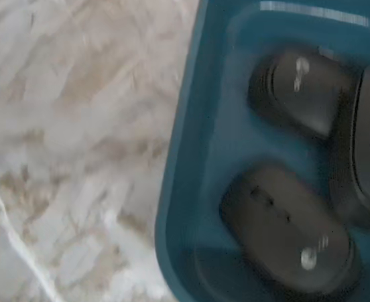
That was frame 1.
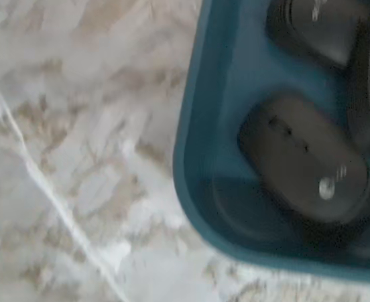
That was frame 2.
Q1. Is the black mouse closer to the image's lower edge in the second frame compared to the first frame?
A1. no

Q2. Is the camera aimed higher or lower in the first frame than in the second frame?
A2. higher

